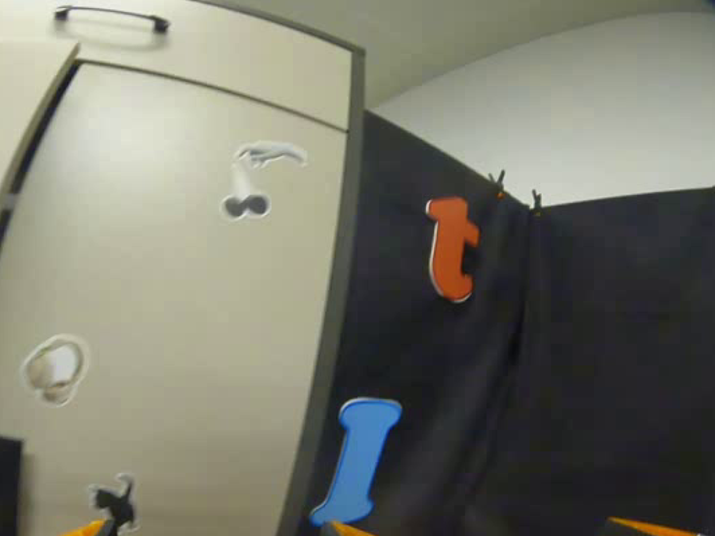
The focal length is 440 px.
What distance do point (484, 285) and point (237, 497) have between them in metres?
0.626

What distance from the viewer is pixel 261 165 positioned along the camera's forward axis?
340 millimetres

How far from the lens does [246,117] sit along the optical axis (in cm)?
34.6

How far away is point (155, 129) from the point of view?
298 mm

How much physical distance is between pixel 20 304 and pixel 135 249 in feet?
0.298

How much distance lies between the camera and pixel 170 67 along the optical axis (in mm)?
321

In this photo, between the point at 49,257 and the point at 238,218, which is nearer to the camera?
the point at 49,257

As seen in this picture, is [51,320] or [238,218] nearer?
[51,320]

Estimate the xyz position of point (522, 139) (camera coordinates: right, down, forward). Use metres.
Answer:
(0.666, -0.575, 1.527)

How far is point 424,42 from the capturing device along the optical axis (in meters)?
1.657

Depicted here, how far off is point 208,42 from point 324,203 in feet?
0.704

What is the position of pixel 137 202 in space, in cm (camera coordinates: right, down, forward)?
(-15.2, -5.9, 27.6)

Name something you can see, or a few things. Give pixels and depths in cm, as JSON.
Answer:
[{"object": "pale cabinet", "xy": [175, 23], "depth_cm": 33.4}]

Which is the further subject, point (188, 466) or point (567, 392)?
point (567, 392)

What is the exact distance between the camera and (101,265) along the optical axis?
251 millimetres

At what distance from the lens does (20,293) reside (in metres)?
0.215

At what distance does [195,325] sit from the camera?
0.279m

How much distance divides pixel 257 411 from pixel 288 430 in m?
0.031
